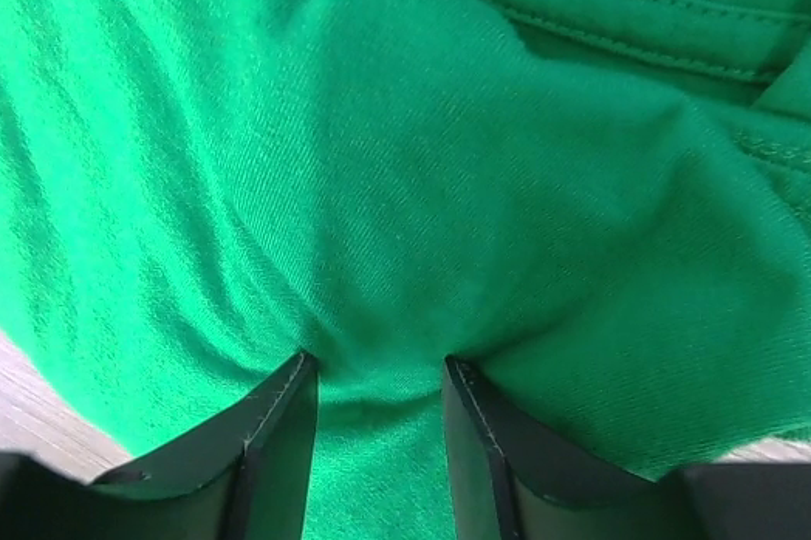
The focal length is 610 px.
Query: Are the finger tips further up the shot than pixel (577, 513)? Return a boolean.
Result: true
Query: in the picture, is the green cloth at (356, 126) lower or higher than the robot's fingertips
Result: higher
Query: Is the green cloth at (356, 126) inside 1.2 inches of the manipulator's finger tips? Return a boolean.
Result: false
